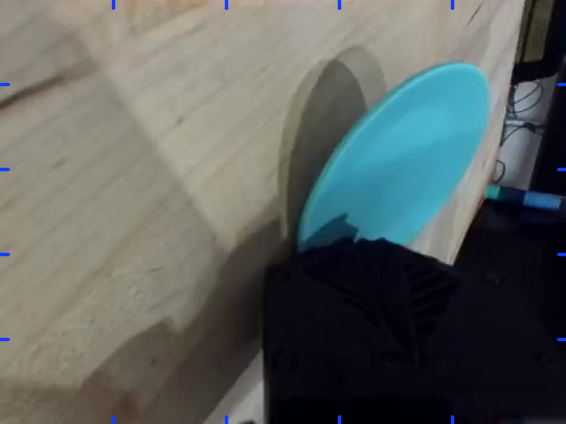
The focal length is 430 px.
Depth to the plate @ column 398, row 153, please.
18.3 centimetres.
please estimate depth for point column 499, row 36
52.7 centimetres.
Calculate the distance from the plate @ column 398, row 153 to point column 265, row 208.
6.4 centimetres.
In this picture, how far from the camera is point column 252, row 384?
17.5 centimetres.
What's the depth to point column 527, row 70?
94.3 centimetres.
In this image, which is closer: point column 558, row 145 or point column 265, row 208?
Point column 265, row 208.
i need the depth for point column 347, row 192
17.9 centimetres.
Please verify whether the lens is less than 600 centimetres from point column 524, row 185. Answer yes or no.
Yes.
